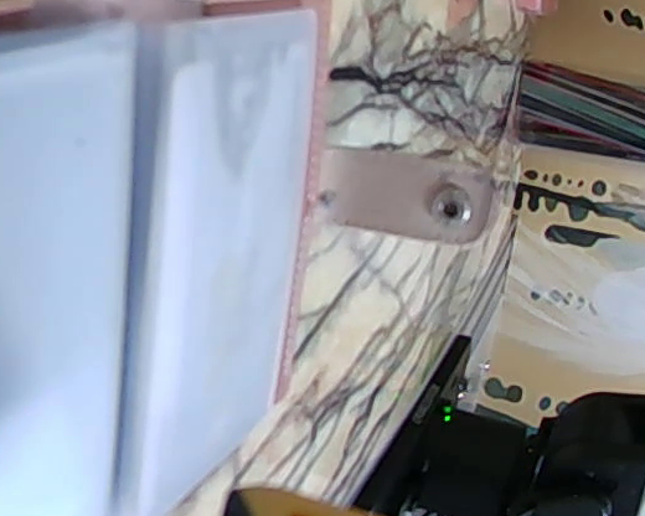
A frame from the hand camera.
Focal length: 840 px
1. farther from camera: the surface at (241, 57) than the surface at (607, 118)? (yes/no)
No
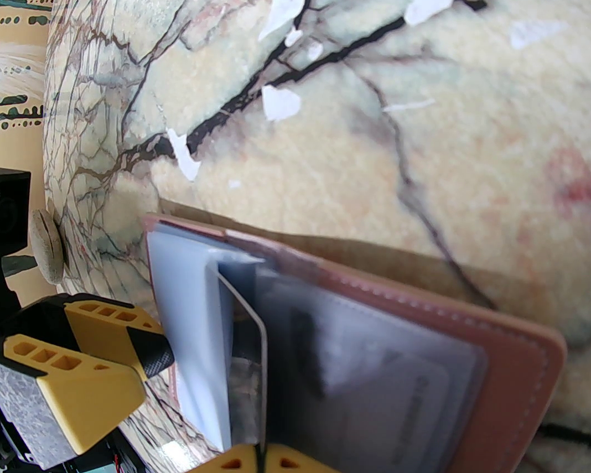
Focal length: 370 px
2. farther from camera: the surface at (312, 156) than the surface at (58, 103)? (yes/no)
No
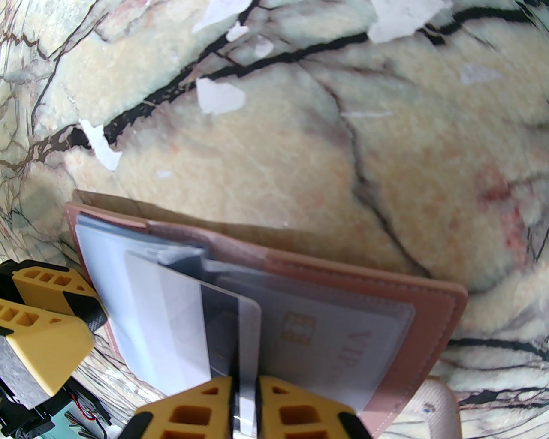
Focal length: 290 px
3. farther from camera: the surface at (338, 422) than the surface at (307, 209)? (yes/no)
No
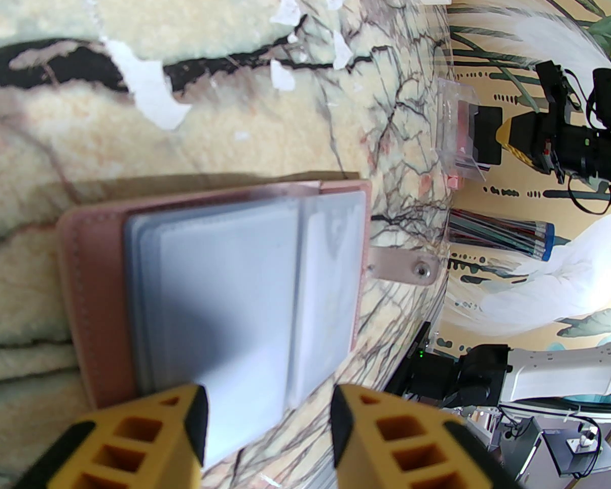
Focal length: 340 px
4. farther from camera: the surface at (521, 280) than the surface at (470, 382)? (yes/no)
Yes
